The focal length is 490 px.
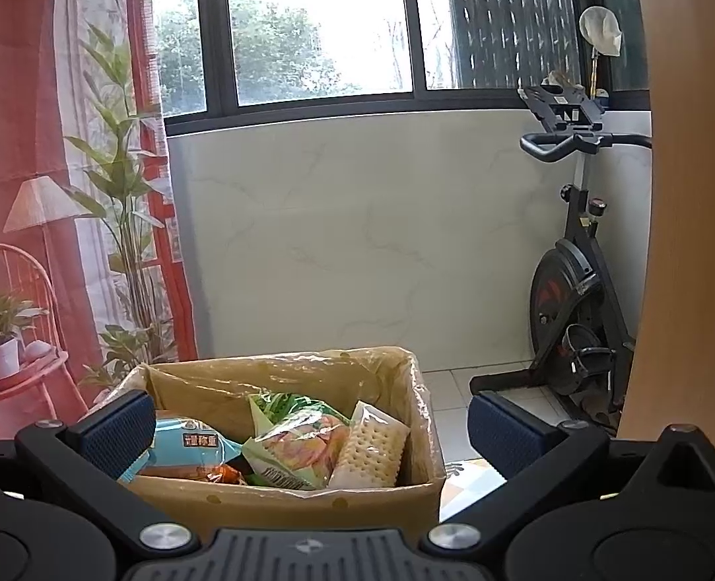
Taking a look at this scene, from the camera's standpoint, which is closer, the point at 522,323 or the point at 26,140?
the point at 26,140

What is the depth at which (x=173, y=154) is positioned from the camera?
1633mm

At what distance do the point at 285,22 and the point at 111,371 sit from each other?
1.386 metres

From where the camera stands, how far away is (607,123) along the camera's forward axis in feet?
4.851

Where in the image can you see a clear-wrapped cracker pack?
[372, 445]

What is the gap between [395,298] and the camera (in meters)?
1.833

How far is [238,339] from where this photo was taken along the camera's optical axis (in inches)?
72.56

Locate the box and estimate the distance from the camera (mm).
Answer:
(286, 499), 317 mm

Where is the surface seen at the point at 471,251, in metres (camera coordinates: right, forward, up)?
(0.423, 1.792, 0.143)

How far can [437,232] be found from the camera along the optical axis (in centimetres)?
176.5

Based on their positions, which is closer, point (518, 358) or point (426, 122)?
point (426, 122)

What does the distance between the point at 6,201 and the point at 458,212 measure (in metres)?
1.448

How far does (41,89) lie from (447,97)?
1.378 metres

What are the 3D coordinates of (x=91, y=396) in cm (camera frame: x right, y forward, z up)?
(-74.5, 122.6, -31.0)

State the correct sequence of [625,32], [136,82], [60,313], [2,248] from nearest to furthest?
[2,248], [60,313], [136,82], [625,32]

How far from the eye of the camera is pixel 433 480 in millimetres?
326

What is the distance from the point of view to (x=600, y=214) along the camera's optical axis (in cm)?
126.3

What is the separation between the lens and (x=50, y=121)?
1.035m

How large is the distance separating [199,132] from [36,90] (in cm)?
69.5
